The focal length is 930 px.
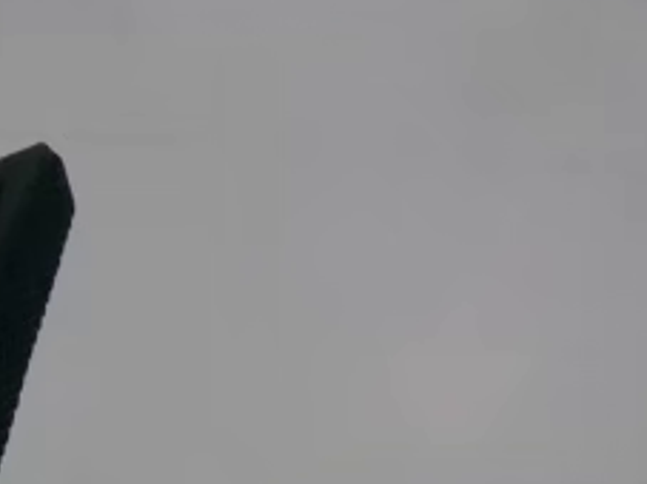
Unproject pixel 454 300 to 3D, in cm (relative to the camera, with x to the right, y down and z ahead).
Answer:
(4.2, 1.9, 29.7)

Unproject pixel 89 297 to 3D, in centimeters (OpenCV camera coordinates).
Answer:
(-7.2, 1.7, 28.9)

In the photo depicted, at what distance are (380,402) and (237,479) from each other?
47 millimetres

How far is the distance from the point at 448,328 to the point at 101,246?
116 mm

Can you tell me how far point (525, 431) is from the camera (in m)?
0.264

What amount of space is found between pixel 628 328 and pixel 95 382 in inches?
6.51

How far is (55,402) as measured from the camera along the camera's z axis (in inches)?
10.27

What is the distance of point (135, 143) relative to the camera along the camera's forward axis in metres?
0.342

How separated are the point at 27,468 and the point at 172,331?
0.058 m

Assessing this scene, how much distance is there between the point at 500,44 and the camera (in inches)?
15.99

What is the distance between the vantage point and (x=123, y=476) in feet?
0.809

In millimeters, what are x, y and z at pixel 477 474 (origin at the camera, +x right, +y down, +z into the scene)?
(42, 64, 254)

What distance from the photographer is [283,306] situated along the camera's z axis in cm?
29.2

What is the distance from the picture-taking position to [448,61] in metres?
0.394

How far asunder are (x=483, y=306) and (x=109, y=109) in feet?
0.529

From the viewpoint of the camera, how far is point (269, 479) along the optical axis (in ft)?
0.815

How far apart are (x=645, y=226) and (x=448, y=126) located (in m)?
0.084

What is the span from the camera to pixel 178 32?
0.394m
